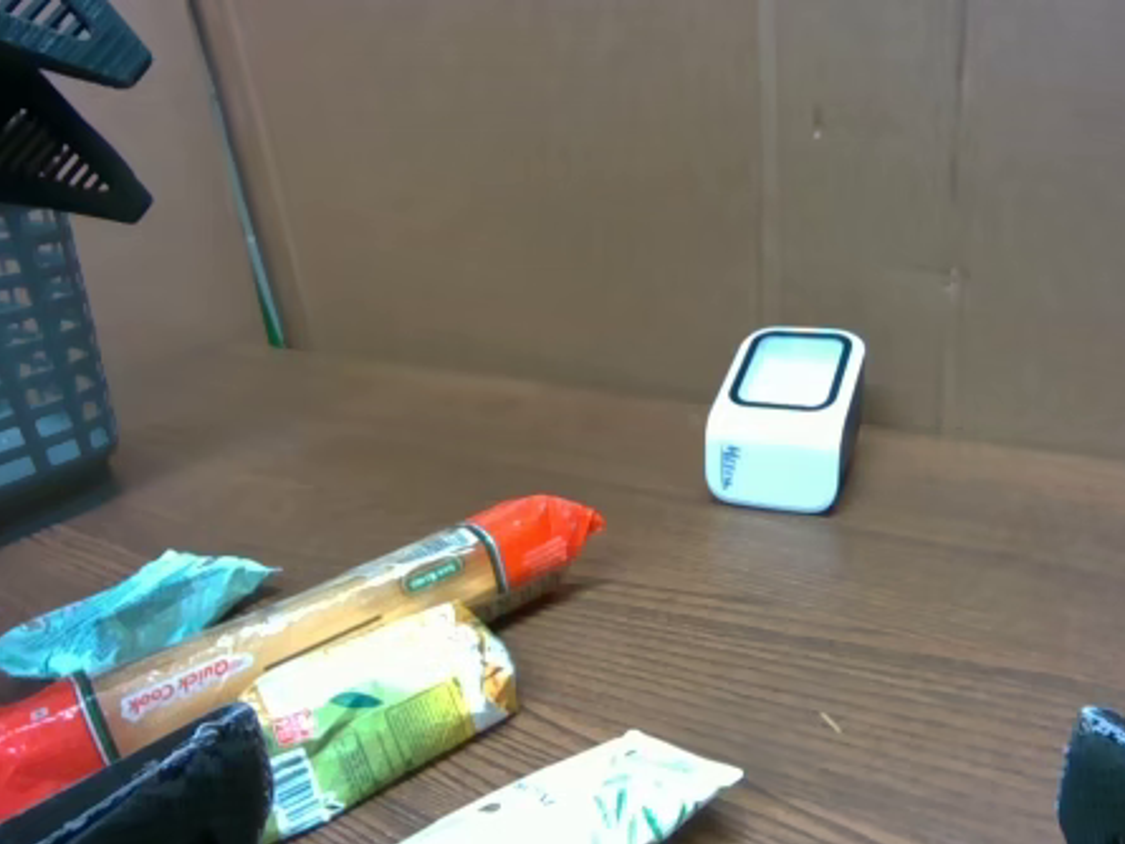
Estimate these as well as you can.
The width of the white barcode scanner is 93 mm.
